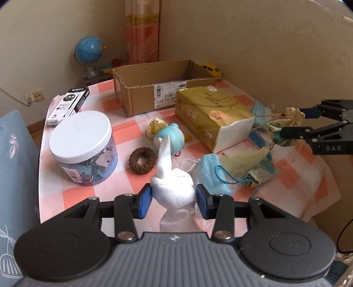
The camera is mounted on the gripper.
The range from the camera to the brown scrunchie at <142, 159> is 26.4 cm.
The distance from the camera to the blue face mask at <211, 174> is 21.0 cm.
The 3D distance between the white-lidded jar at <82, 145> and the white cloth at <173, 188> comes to 13.3 cm.
